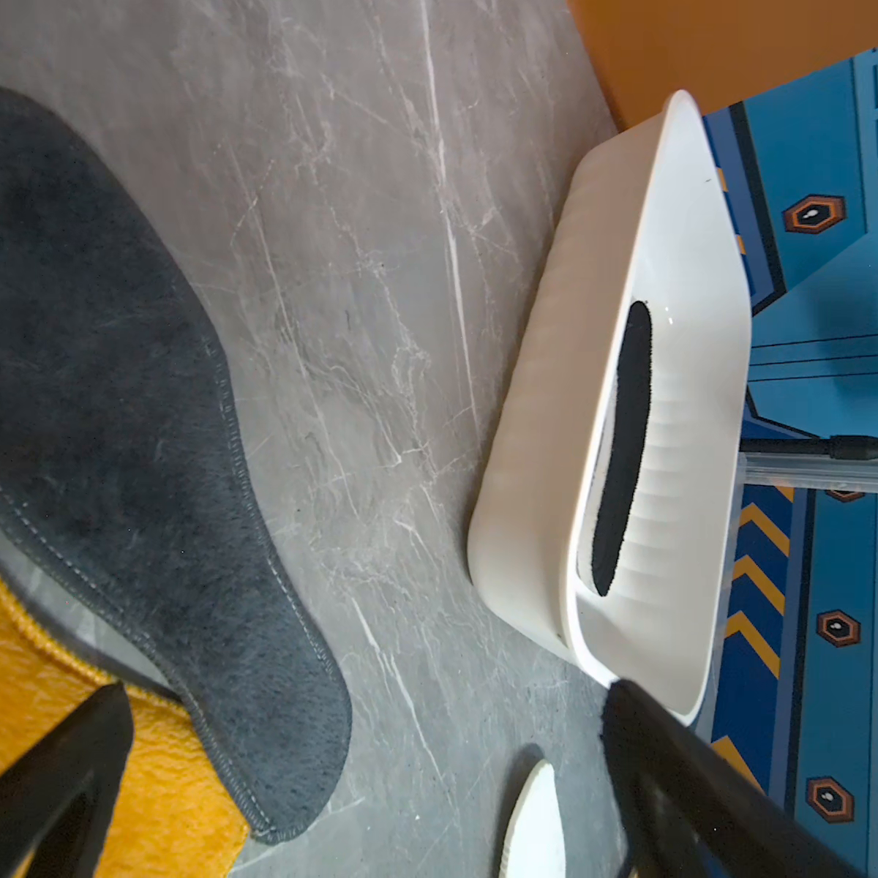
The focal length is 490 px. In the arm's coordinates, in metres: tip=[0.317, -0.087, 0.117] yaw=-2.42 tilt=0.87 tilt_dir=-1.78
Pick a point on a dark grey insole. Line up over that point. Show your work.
Dark grey insole: pixel (61, 358)
Where the gripper would land: (179, 597)
Offset right in the picture ≈ -0.032 m
Offset up in the picture ≈ 0.072 m
Picture right, in the arm's axes = (cos(yaw), sin(yaw)) = (cos(-2.42), sin(-2.42)) = (-0.751, -0.661)
Picture up, in the arm's axes = (-sin(yaw), cos(yaw)) = (0.661, -0.751)
Move = offset right · picture right + offset up · picture up = -0.032 · (-0.751, -0.661) + 0.072 · (0.661, -0.751) = (0.072, -0.033) m
New position = tip + move = (0.317, -0.087) + (0.072, -0.033) = (0.389, -0.120) m
Distance to move = √(0.072² + (-0.033)²) = 0.079 m
Lined up before moving (within 0.02 m)? 0.079 ≥ 0.02, so no
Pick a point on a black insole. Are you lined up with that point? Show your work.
Black insole: pixel (637, 342)
Where the gripper would land: (179, 597)
Offset right in the picture ≈ 0.389 m
Offset up in the picture ≈ 0.123 m
Picture right, in the arm's axes = (cos(yaw), sin(yaw)) = (cos(-2.42), sin(-2.42)) = (-0.751, -0.661)
Picture up, in the arm's axes = (-sin(yaw), cos(yaw)) = (0.661, -0.751)
Move = offset right · picture right + offset up · picture up = 0.389 · (-0.751, -0.661) + 0.123 · (0.661, -0.751) = (-0.211, -0.350) m
New position = tip + move = (0.317, -0.087) + (-0.211, -0.350) = (0.106, -0.437) m
Distance to move = √((-0.211)² + (-0.350)²) = 0.409 m
Lined up (within 0.02 m)? 0.409 ≥ 0.02, so no
